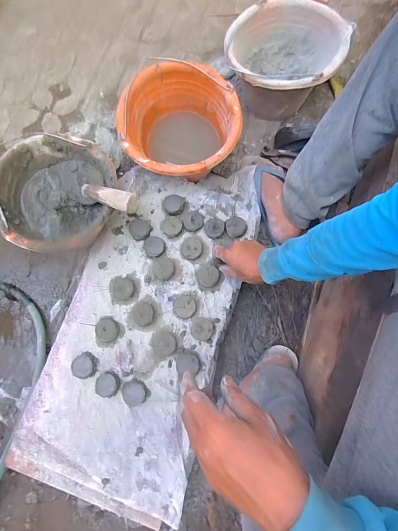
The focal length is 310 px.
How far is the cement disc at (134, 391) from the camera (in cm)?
59.1
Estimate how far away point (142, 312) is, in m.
0.614
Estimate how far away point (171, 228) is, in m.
0.659
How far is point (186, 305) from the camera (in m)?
0.617
